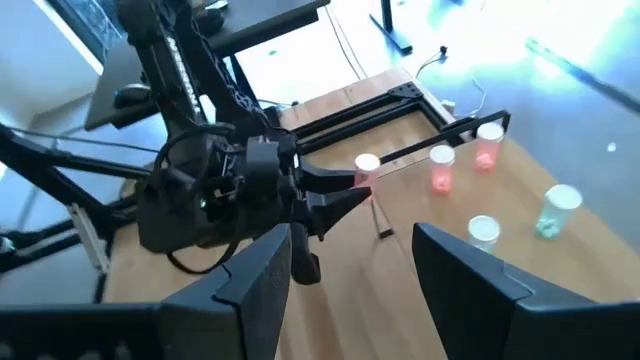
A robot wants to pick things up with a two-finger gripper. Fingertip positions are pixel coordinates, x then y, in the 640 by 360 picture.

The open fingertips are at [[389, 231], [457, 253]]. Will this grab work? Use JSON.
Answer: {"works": false, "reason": "finger_hits_object"}

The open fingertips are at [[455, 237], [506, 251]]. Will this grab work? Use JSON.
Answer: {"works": true}

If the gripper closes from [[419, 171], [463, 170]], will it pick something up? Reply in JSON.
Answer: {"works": true}

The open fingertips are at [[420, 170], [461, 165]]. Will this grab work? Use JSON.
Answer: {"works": true}

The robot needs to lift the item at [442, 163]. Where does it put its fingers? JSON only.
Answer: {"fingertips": [[421, 172], [461, 170]]}

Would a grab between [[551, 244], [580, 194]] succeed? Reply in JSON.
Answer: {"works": true}

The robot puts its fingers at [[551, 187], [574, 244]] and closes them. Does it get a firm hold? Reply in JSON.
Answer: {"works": true}

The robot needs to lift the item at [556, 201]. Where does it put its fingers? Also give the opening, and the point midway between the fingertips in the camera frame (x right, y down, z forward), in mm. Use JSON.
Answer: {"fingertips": [[529, 203], [583, 225]], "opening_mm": 48, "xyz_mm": [224, 33, 315]}

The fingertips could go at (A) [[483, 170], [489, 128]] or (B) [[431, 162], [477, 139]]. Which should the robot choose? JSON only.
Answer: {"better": "A", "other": "finger_hits_object"}

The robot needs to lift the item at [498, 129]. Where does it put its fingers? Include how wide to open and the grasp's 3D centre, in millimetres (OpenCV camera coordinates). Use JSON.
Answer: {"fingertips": [[466, 146], [508, 151]], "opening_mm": 47, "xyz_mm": [192, -38, 386]}

